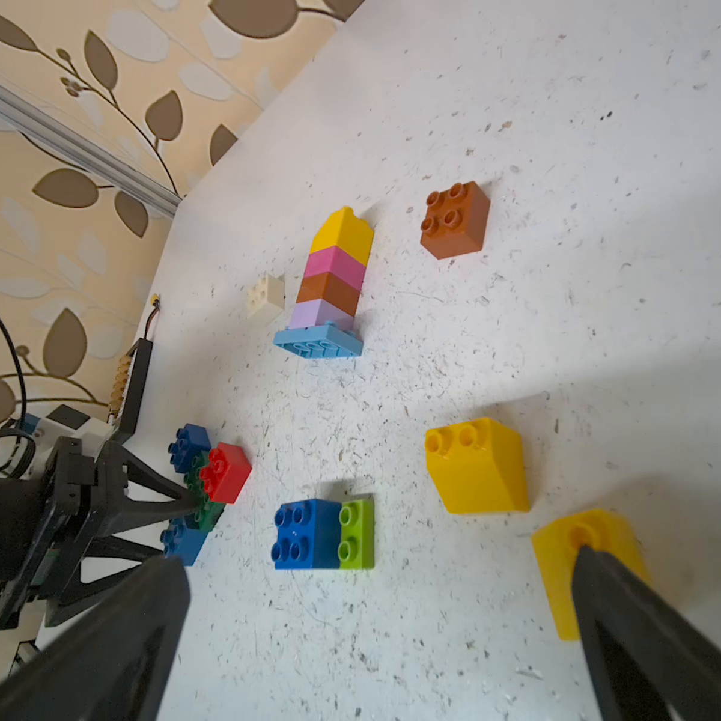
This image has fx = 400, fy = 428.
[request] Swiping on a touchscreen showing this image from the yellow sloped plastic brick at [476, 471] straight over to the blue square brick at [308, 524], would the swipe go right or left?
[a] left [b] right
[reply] [a]
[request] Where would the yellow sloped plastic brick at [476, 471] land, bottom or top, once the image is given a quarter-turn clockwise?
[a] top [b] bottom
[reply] [b]
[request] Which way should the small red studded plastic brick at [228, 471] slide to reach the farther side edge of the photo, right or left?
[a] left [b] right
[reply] [b]
